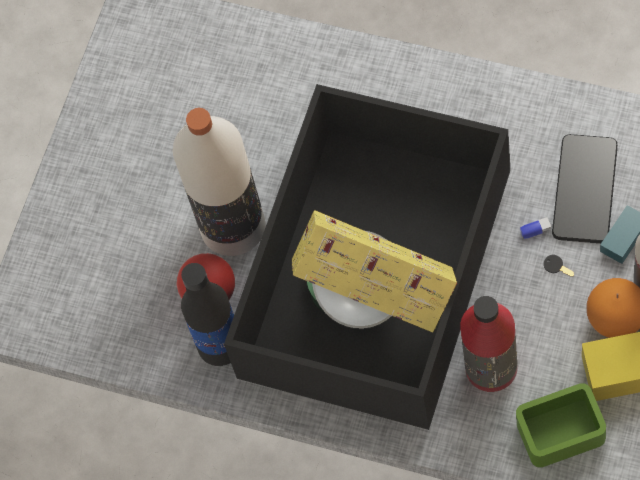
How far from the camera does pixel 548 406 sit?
289.7 centimetres

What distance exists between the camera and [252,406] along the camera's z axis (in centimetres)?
296.2

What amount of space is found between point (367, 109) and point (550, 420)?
18.55 inches

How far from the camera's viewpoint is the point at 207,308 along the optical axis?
284.4cm

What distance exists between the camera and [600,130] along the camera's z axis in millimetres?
3075

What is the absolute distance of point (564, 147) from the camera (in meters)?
3.061

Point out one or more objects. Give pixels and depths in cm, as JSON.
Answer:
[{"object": "box", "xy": [373, 271], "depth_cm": 284.1}, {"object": "bottle", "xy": [219, 183], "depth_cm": 285.8}]

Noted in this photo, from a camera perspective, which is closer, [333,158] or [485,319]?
[485,319]

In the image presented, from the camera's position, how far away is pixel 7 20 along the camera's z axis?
4074 millimetres

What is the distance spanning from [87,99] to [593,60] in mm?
1093

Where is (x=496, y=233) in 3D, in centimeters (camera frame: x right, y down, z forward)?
(23.2, -0.9, 302.8)

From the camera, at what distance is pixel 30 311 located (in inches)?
120.06

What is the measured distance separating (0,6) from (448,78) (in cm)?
122.7

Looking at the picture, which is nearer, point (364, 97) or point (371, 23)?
point (364, 97)

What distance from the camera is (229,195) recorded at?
2.896 meters

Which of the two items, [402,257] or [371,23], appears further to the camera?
[371,23]

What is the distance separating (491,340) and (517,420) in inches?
5.41

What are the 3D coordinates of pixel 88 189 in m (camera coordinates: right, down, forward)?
(-0.313, -0.068, 3.116)
